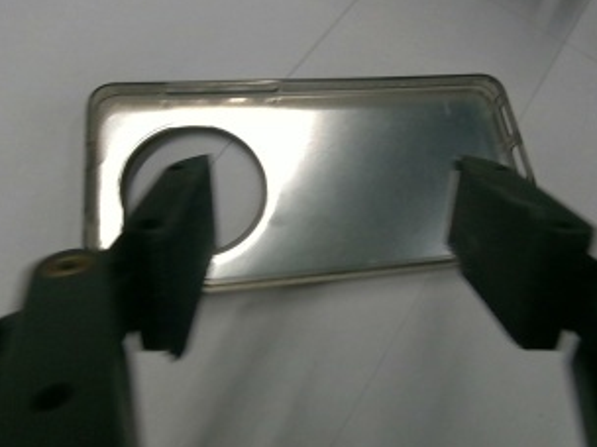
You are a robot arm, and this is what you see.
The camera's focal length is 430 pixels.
From where the picture was taken, the case at (352, 153) is about 17.1 cm away.
From the lens, the spot at (187, 61) is about 18.0 cm away.
The distance between the camera and the spot at (283, 381) comes out to 14.3 cm.
The spot at (4, 26) is at a depth of 17.8 cm.
The vector from the case at (352, 153) to the spot at (580, 300) has a length of 10.9 cm.
Relative to the spot at (387, 367), the spot at (220, 32) is further back by 3.9 cm.
Of the spot at (431, 22) and the spot at (580, 300), the more distant from the viewpoint is the spot at (431, 22).
